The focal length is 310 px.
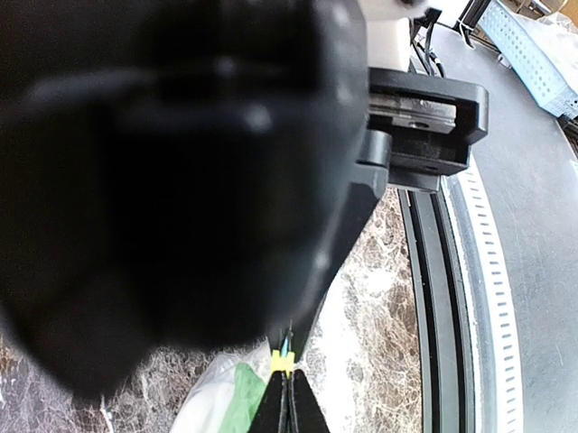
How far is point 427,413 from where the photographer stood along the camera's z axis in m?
0.192

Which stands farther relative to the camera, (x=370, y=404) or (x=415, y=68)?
(x=415, y=68)

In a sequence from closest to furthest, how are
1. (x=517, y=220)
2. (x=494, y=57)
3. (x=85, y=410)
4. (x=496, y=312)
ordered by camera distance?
(x=85, y=410) < (x=496, y=312) < (x=517, y=220) < (x=494, y=57)

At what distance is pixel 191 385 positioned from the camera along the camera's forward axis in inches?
7.08

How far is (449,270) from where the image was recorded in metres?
0.252

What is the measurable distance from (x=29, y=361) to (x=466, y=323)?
35.8 centimetres

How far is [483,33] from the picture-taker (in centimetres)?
51.8

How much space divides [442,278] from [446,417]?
12.3 cm

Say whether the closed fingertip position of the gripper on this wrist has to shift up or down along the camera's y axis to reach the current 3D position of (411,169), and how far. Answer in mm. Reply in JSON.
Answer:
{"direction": "up", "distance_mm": 72}

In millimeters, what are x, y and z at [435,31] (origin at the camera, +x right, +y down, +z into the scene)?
(310, -375, 490)

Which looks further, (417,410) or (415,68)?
(415,68)

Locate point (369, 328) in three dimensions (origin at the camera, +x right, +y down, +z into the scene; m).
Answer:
(0.067, 0.084, 0.218)

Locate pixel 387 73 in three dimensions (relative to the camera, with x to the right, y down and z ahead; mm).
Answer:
(28, -38, 72)

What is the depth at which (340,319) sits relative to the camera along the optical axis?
21.8 centimetres

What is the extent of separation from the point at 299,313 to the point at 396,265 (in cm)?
17.4

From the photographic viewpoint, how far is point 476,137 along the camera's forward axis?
2.88 inches

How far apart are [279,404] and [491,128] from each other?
0.466 meters

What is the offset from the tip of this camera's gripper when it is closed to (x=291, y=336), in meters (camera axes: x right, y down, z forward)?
(0.001, -0.013, 0.010)

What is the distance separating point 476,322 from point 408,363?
3.27 inches

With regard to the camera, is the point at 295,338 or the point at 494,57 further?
the point at 494,57

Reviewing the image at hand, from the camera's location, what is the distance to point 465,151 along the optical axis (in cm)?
8.3

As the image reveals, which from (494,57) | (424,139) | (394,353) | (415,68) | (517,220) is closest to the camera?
(424,139)

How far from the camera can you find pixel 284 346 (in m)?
0.104

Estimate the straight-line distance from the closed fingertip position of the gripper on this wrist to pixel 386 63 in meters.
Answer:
0.100

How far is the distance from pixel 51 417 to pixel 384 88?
26.7 cm

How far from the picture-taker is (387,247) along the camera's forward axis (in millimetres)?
252

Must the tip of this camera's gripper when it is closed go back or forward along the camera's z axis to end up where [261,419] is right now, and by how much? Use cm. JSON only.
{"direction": "back", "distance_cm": 2.9}
